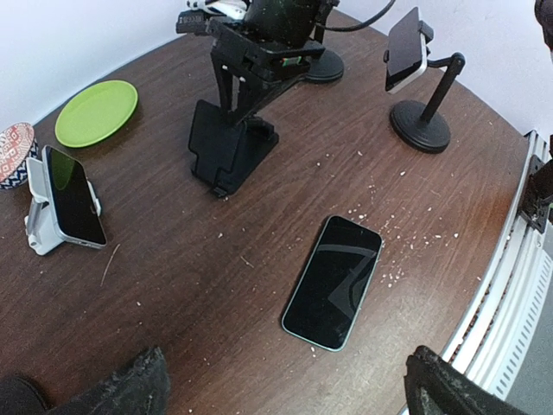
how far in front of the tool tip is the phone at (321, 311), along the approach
16.1cm
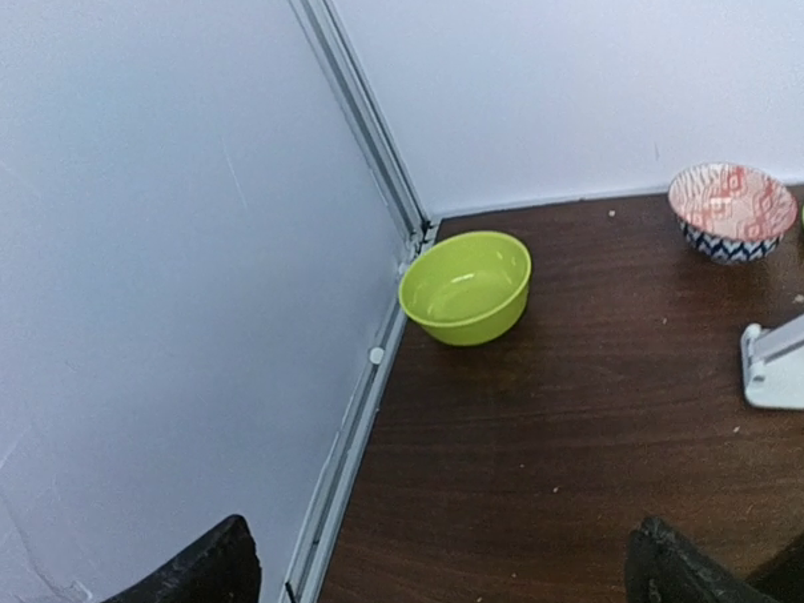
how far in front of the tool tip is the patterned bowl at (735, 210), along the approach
30.7cm
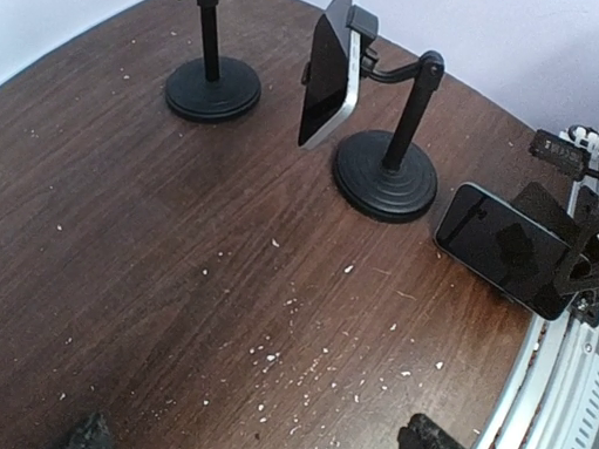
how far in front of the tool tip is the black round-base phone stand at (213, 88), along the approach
39.2cm
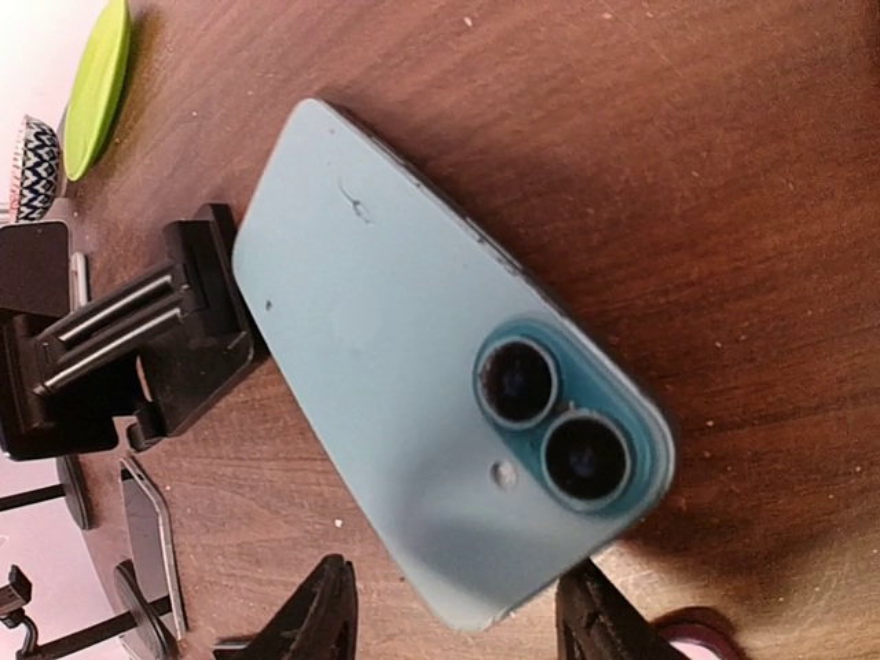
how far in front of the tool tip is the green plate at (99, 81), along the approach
26.2cm
